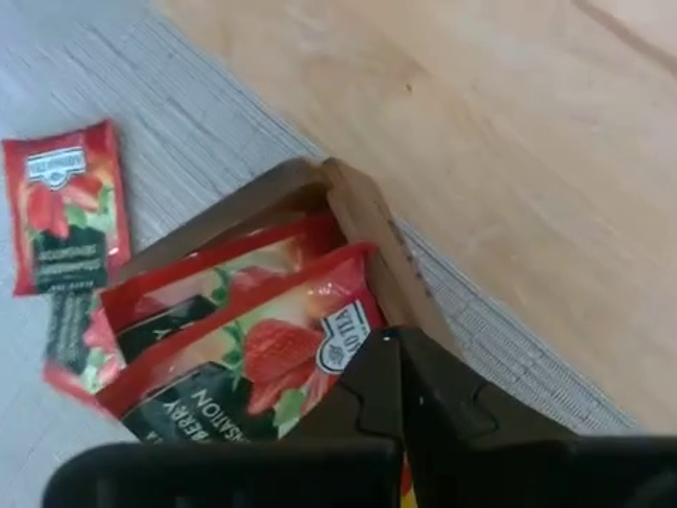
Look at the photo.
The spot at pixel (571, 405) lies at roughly 15.7 cm from the camera.
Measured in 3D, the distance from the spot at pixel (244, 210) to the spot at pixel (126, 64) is 13.6 cm.
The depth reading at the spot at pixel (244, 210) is 12.2 cm.
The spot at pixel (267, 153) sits 19.0 cm from the camera.
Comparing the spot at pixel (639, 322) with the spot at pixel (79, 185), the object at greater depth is the spot at pixel (79, 185).
